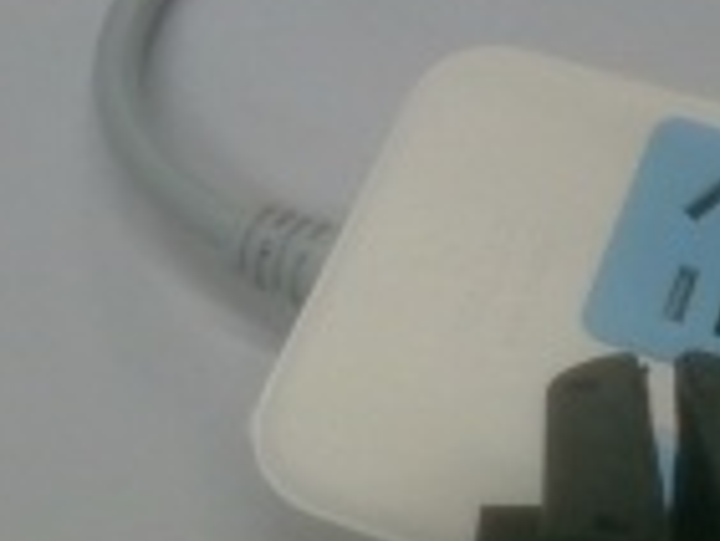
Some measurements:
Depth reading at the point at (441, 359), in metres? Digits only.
0.134

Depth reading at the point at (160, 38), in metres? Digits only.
0.203

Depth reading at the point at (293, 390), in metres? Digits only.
0.136

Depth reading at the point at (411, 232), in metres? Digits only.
0.143

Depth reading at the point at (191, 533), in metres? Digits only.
0.161

